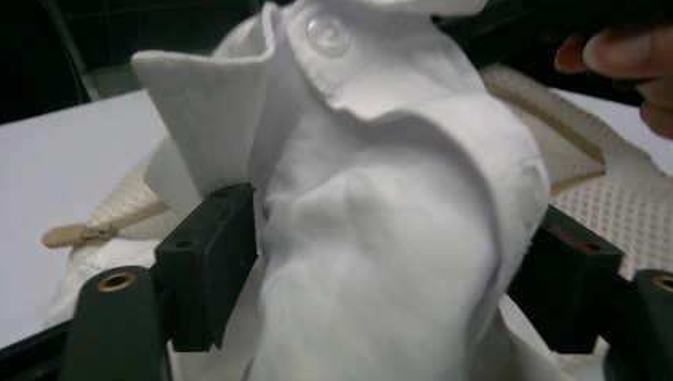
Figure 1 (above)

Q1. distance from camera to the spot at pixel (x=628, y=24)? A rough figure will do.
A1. 12 cm.

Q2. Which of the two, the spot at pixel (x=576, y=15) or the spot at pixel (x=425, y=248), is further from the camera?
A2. The spot at pixel (x=576, y=15).

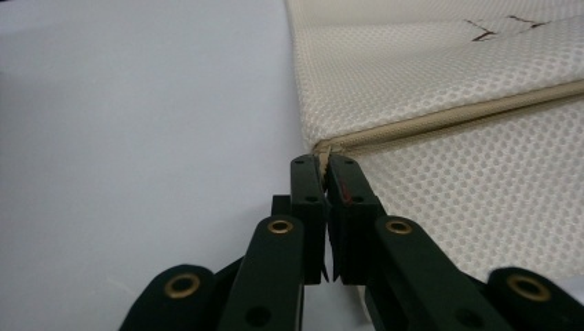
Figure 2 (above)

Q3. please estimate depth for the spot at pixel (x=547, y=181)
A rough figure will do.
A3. 12 cm.

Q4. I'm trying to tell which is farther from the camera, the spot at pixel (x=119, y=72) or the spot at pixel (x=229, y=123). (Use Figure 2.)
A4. The spot at pixel (x=119, y=72).

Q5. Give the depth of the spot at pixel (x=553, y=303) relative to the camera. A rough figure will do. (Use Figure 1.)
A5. 7 cm.

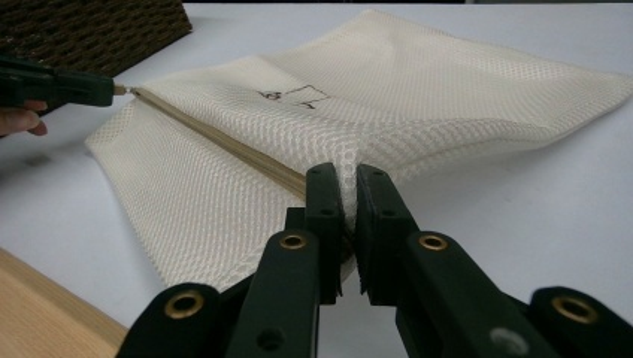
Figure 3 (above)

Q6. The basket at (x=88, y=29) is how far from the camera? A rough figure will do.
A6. 38 cm.

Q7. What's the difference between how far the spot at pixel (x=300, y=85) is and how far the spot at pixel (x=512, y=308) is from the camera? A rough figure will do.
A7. 26 cm.

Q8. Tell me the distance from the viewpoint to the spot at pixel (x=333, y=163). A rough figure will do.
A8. 13 cm.

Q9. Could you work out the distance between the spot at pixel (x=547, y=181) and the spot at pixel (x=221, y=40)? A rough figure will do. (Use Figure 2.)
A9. 23 cm.

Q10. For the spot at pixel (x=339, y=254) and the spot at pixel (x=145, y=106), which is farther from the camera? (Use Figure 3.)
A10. The spot at pixel (x=145, y=106).

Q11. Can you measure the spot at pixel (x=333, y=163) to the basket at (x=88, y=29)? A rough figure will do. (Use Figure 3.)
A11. 41 cm.

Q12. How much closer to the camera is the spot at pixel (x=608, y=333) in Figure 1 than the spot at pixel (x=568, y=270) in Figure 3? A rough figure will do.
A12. 10 cm.

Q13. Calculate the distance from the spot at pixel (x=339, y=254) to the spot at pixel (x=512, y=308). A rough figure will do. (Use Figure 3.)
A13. 4 cm.

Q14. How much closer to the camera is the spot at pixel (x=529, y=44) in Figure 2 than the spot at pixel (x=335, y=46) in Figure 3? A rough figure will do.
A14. 22 cm.

